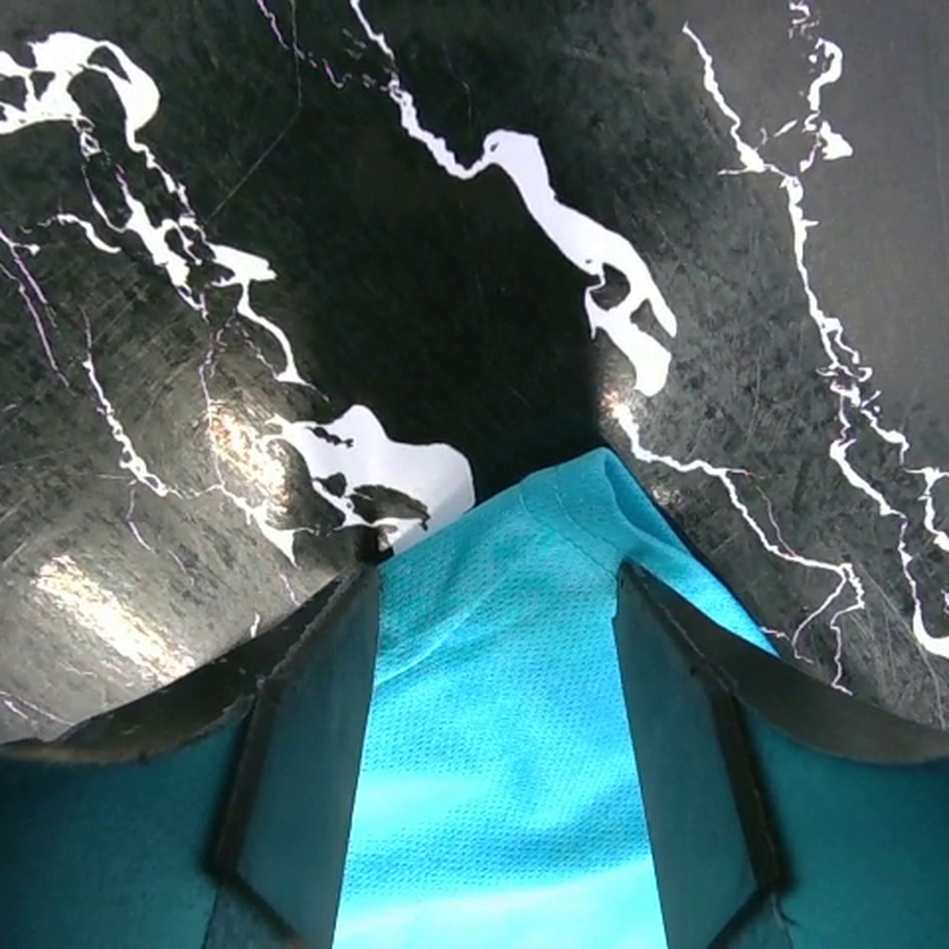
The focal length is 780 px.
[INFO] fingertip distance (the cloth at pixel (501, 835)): 7.1 cm.
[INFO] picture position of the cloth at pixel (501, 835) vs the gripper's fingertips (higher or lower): Lower.
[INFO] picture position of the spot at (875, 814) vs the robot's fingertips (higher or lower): Lower.
